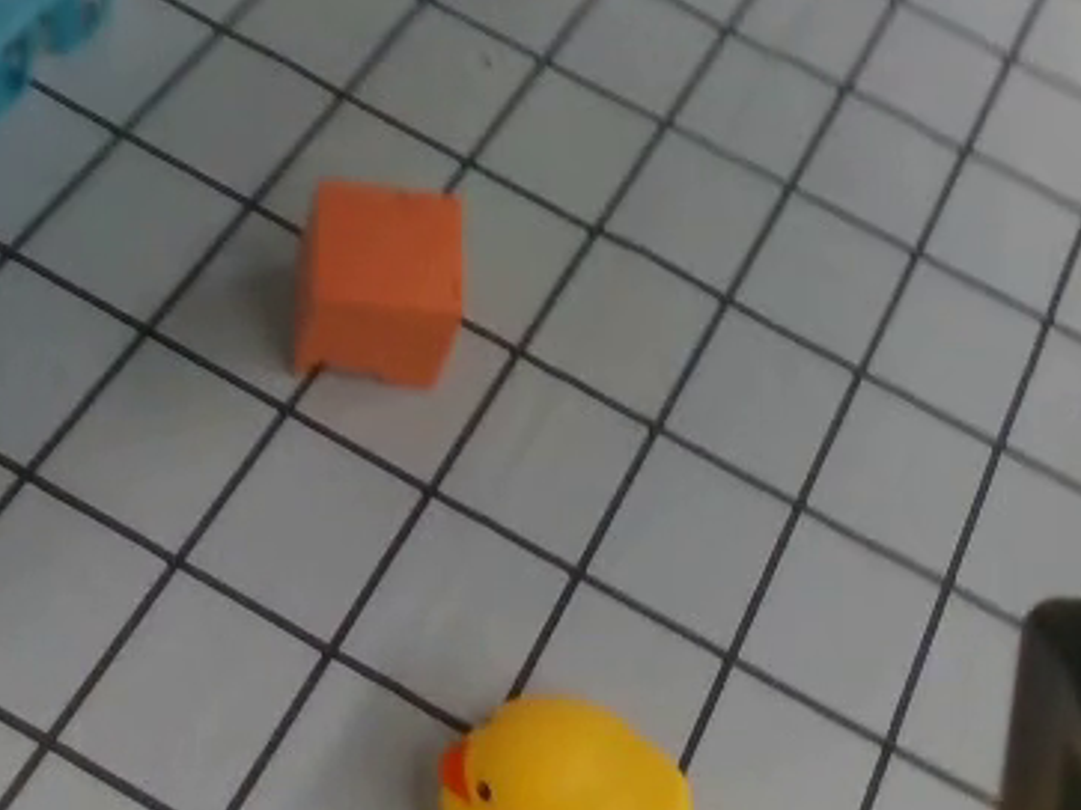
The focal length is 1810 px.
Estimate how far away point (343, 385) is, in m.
0.441
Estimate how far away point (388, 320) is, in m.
0.417
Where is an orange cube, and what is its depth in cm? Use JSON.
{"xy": [379, 287], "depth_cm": 41.4}
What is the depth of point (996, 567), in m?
0.446
